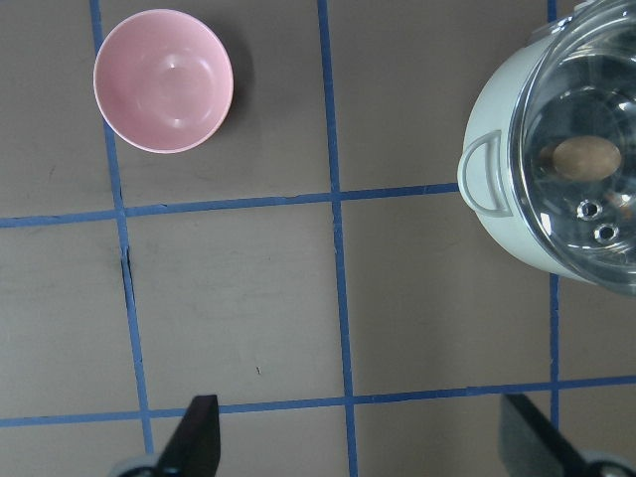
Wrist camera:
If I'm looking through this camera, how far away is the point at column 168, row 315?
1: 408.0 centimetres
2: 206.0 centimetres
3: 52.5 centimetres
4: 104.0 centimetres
3
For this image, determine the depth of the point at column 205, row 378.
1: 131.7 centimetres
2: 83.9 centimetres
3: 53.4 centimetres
3
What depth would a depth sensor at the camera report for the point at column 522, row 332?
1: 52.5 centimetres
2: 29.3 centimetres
1
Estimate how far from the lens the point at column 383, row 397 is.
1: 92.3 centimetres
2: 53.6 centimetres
2
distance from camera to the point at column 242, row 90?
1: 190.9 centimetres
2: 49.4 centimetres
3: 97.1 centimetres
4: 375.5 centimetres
2
